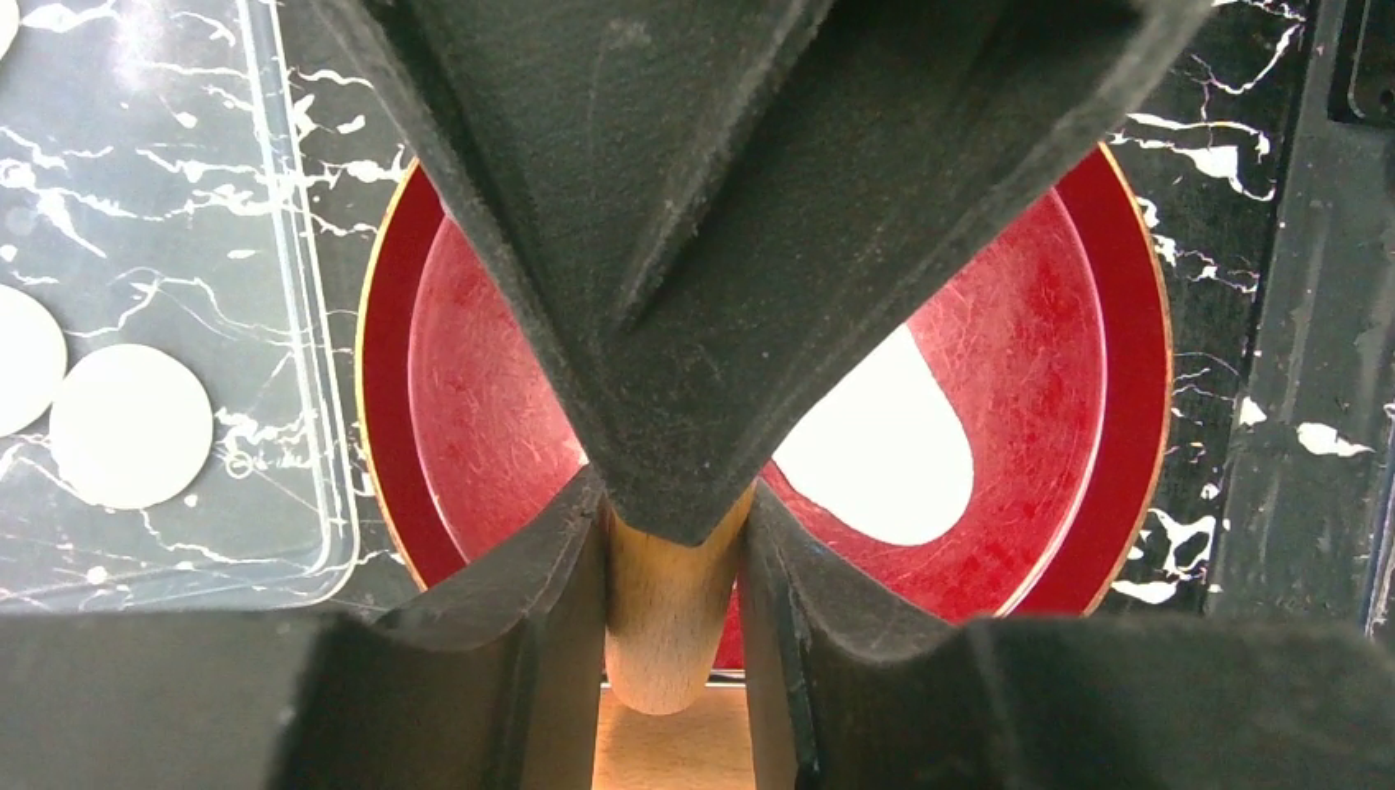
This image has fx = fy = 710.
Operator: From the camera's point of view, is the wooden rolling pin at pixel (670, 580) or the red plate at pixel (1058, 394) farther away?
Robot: That would be the red plate.
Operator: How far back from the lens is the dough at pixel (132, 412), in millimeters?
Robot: It's about 285 mm away.
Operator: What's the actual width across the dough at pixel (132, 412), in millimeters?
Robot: 65 mm or so.
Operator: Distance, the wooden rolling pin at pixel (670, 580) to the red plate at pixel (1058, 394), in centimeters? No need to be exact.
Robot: 23 cm
